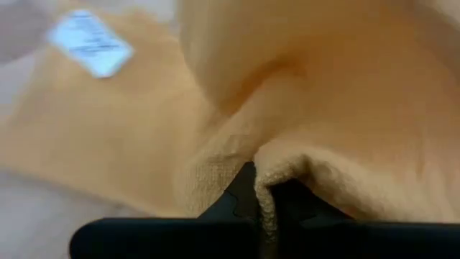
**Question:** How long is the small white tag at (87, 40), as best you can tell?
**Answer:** It measures roughly 2.7 in.

